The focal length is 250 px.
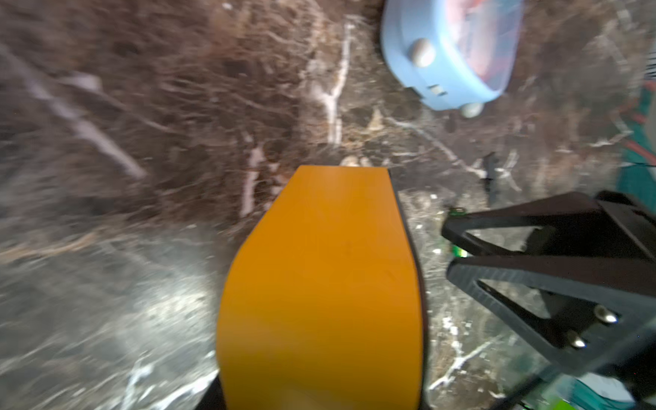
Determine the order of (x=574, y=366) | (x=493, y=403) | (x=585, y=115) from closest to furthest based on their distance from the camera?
1. (x=574, y=366)
2. (x=585, y=115)
3. (x=493, y=403)

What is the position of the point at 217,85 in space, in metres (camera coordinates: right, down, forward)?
(-0.058, -0.058, 0.126)

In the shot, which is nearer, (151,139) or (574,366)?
(151,139)

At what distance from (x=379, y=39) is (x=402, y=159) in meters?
0.083

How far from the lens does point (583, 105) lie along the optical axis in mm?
365

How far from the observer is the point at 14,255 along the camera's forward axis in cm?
9.7

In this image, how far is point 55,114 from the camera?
0.096m

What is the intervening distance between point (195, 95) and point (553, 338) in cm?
22.6

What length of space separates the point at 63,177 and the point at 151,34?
0.071m

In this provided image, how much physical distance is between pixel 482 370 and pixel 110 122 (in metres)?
0.479

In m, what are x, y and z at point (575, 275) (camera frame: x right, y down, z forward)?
(0.115, 0.031, 0.127)

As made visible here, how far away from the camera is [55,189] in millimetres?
100

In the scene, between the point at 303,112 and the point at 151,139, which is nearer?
the point at 151,139

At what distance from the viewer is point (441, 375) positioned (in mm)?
311

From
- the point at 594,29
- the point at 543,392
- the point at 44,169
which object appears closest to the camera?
the point at 44,169

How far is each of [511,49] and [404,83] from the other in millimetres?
77

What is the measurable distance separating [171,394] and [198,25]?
19.2 cm

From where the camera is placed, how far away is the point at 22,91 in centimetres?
9.0

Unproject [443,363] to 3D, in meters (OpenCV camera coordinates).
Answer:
(0.134, 0.174, 0.308)

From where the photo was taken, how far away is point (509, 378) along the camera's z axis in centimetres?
42.8

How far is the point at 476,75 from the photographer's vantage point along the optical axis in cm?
15.3

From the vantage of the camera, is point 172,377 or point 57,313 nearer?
point 57,313

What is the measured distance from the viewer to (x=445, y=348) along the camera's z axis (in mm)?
304
